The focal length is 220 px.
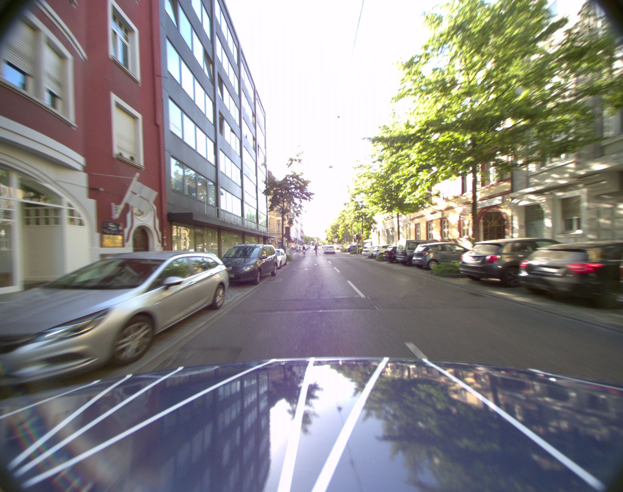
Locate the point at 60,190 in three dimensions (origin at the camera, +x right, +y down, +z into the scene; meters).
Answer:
(-7.30, -1.69, 6.34)

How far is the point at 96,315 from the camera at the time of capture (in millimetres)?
2726

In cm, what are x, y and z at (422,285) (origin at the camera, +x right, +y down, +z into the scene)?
(448, 153, 895)

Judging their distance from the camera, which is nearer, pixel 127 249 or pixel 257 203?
pixel 127 249

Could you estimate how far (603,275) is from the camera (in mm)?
4705

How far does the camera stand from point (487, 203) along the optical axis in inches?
608

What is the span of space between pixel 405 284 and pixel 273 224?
149ft

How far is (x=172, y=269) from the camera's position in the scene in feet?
13.5

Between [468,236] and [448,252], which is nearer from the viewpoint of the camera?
[448,252]

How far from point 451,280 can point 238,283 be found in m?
8.89

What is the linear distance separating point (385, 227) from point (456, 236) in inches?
771

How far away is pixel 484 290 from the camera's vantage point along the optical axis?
304 inches

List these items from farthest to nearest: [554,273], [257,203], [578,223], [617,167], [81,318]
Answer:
1. [257,203]
2. [578,223]
3. [617,167]
4. [554,273]
5. [81,318]

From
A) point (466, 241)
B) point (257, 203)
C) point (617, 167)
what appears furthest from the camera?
point (257, 203)

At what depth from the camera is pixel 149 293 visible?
3503 millimetres

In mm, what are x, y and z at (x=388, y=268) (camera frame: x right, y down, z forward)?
(5340, 1413, 15372)

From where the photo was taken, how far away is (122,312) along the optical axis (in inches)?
116

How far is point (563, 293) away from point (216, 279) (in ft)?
27.4

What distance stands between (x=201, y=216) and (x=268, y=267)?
686cm

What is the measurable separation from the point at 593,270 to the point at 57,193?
1369 cm

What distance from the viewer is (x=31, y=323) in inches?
97.1

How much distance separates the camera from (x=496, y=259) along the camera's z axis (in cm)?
721

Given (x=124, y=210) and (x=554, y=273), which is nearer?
(x=554, y=273)
